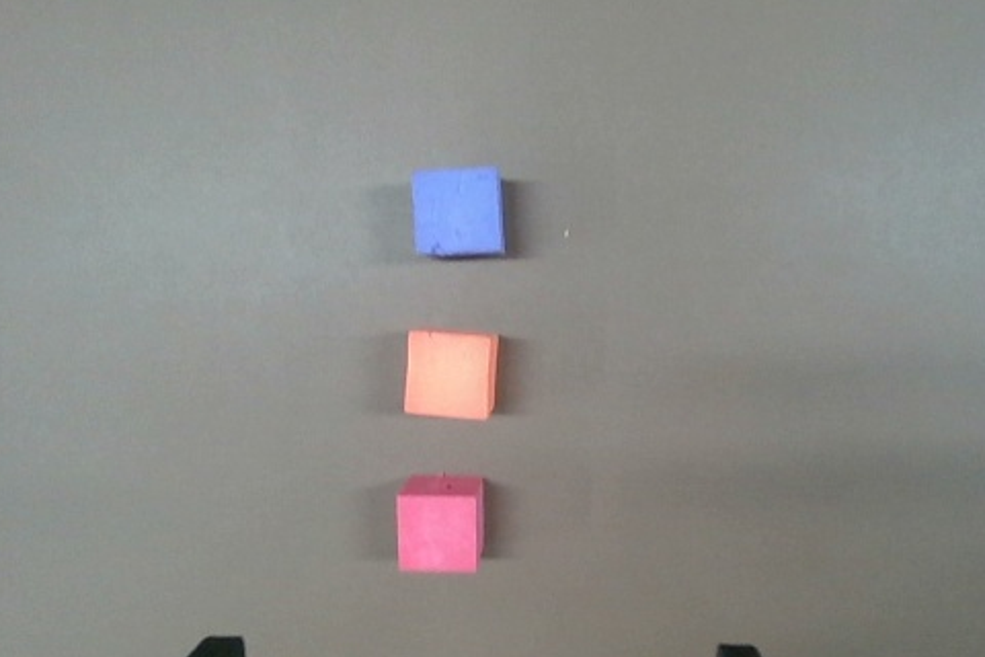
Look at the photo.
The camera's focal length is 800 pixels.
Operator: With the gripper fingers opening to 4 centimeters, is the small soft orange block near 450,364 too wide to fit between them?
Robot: yes
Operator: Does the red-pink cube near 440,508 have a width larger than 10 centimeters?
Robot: no
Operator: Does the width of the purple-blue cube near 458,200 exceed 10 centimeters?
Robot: no
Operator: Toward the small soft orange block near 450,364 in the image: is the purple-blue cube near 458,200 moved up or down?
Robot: down
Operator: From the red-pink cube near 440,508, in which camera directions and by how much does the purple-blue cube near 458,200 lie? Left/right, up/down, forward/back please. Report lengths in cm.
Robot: 1.7 centimeters right / 22.3 centimeters up / 3.1 centimeters back
